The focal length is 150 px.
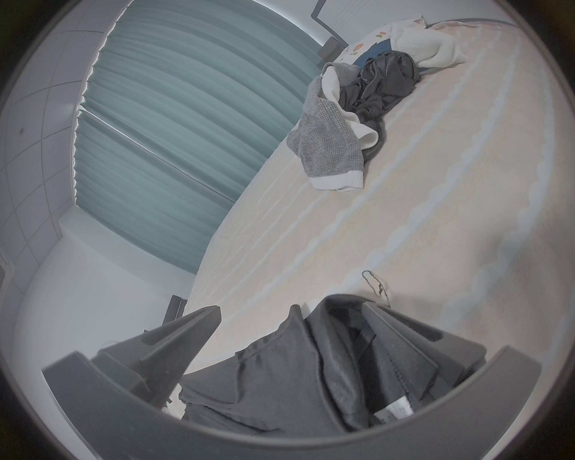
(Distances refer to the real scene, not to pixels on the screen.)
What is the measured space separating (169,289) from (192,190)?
1.61 meters

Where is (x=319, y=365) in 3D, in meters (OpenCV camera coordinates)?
(0.029, 0.120, 0.110)

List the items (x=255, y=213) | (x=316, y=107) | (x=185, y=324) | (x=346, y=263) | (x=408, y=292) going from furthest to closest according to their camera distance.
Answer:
(x=255, y=213) → (x=316, y=107) → (x=346, y=263) → (x=408, y=292) → (x=185, y=324)

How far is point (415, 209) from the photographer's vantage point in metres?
0.12

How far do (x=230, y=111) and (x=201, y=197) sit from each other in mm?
935

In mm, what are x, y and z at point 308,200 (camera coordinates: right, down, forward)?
(41, -55, 289)

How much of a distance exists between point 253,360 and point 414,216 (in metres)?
0.27

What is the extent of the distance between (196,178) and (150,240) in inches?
51.51

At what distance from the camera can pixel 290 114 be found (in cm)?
117.6

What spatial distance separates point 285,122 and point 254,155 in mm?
417

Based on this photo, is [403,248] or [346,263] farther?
[346,263]

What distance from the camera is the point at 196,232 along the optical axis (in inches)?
73.18

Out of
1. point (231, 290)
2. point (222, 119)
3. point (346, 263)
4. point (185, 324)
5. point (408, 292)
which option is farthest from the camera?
point (222, 119)

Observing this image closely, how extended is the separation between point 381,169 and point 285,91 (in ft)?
4.63

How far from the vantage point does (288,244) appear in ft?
0.88

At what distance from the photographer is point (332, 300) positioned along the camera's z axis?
133 mm

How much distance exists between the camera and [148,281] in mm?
1769

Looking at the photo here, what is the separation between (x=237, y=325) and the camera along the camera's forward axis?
0.884 feet

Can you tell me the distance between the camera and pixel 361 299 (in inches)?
4.52

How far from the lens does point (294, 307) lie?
175 millimetres

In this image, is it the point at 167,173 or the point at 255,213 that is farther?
the point at 167,173

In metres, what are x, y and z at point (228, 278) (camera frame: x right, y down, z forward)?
(-0.175, 0.144, 0.437)
